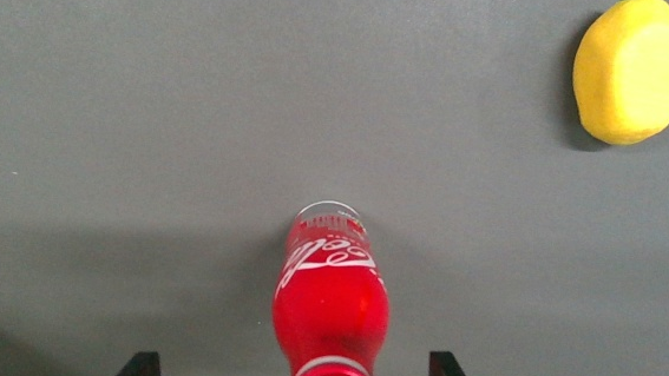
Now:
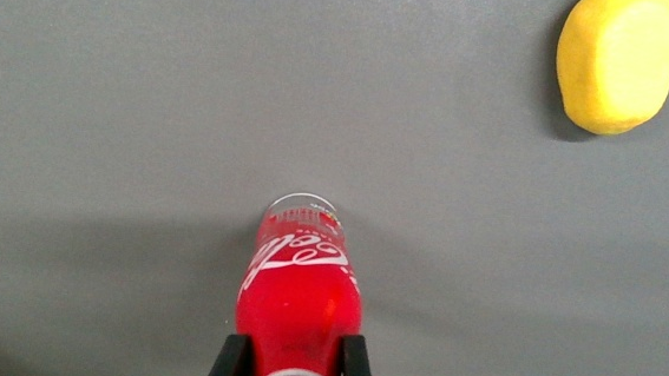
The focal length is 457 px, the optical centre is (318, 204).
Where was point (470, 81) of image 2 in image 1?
[492, 95]
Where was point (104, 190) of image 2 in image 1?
[144, 196]
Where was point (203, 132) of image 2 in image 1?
[240, 142]
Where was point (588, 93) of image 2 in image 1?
[603, 107]
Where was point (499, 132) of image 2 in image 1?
[519, 143]
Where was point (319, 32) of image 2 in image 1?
[351, 48]
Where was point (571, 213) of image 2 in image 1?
[586, 220]
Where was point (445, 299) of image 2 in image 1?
[466, 301]
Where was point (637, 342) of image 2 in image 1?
[649, 342]
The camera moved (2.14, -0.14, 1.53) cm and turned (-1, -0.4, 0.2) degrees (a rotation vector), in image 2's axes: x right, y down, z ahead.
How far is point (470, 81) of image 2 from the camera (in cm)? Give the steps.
Same point in image 1: (492, 95)
Lens distortion: small
Corrected for the turn = (492, 95) rotated by (1, 0.4, -0.2) degrees = (496, 86)
Parallax in x = 496 - 470 = 26 px
Pixels from centre = 496 - 318 = 178 px
Depth = (focal length · move right - pixels from centre · move ahead) / parallax = (457 · 2.14 - 178 · 1.53) / 26 = (977.98 - 272.34) / 26 = 705.64 / 26 = 27.1 cm
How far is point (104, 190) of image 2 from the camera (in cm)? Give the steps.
Same point in image 1: (144, 196)
Lens distortion: small
Corrected for the turn = (144, 196) rotated by (1, 0.4, -0.2) degrees = (148, 189)
Parallax in x = 148 - 104 = 44 px
Pixels from centre = 148 - 318 = -170 px
Depth = (focal length · move right - pixels from centre · move ahead) / parallax = (457 · 2.14 - (-170) · 1.53) / 44 = (977.98 - (-260.1)) / 44 = 1238.08 / 44 = 28.1 cm
